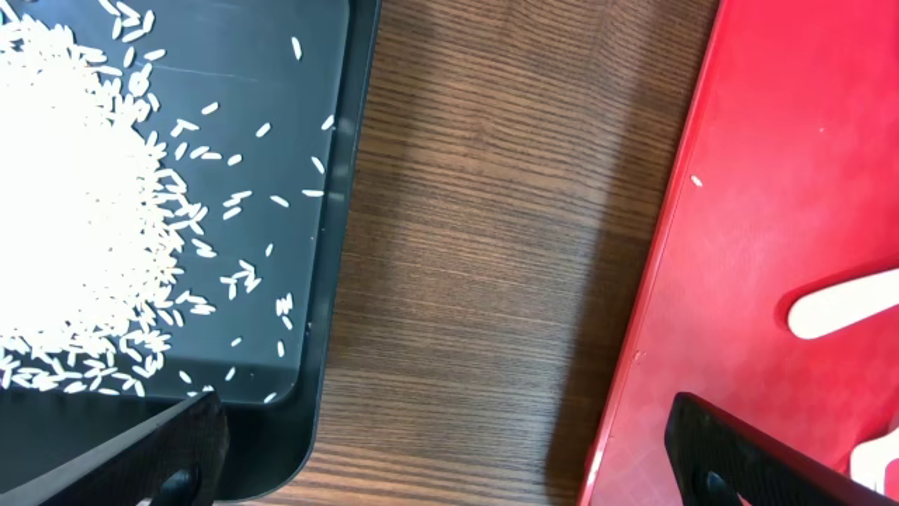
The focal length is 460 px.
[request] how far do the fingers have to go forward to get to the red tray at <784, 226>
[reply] 12 centimeters
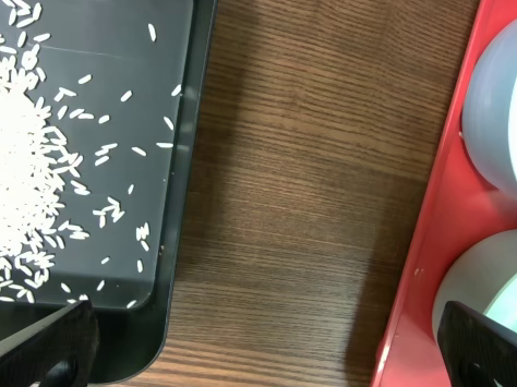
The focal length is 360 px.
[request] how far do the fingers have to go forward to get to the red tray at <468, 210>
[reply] 11 centimeters
